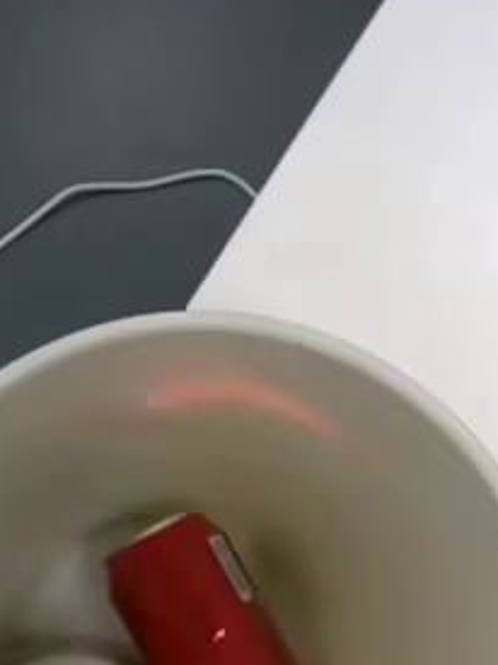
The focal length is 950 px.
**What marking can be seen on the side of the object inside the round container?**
It has a pale rectangular patch near one end.

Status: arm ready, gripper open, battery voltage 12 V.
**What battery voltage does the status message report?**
12 V

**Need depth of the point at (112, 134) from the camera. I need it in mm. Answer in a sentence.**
It's about 1415 millimetres away.

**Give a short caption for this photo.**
Red can inside a round bin

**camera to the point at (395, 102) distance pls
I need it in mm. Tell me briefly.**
Approximately 623 millimetres.

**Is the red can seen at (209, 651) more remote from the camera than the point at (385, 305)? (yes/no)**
no

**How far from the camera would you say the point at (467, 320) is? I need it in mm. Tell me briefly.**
Around 574 millimetres.

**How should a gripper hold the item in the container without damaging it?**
Grip it gently around its sides, since a thin metal can may dent if squeezed hard.

